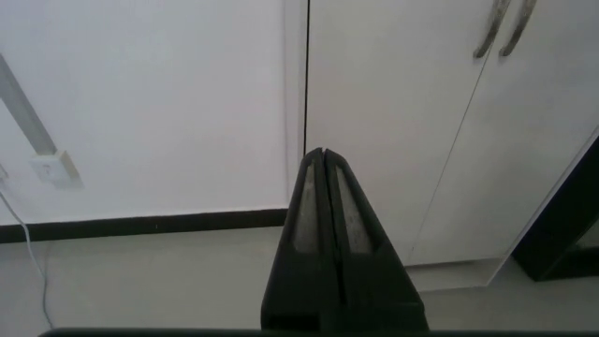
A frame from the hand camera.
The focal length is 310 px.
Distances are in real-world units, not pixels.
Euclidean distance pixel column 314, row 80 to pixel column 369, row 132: 13 cm
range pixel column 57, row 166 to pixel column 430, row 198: 87 cm
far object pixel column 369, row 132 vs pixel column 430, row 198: Pixel column 430, row 198
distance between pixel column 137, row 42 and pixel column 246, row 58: 23 cm
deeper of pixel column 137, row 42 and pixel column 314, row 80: Pixel column 137, row 42
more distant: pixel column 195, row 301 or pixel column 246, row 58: Pixel column 195, row 301
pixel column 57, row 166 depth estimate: 74 cm
